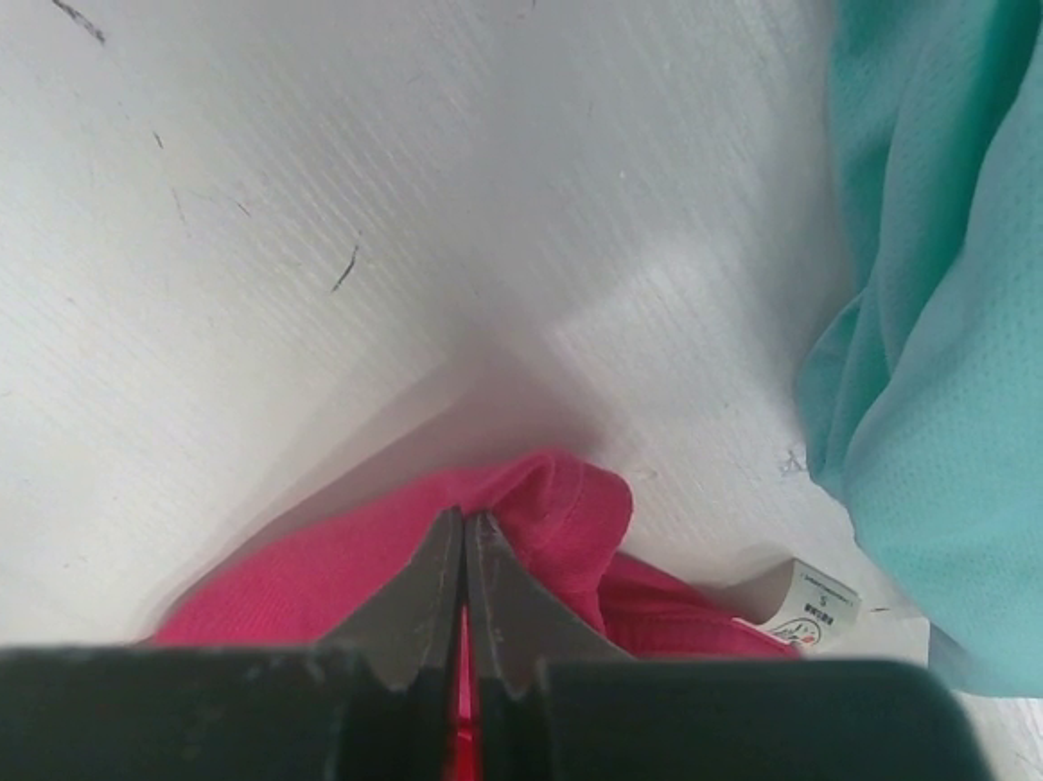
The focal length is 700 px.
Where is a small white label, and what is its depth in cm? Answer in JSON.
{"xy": [817, 611], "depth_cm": 19.9}
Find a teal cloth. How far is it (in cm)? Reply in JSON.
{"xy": [921, 385], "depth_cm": 9.0}
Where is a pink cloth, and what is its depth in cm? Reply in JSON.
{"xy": [562, 510], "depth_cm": 16.3}
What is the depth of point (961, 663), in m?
0.161
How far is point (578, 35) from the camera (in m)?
0.118
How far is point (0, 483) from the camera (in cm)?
24.4
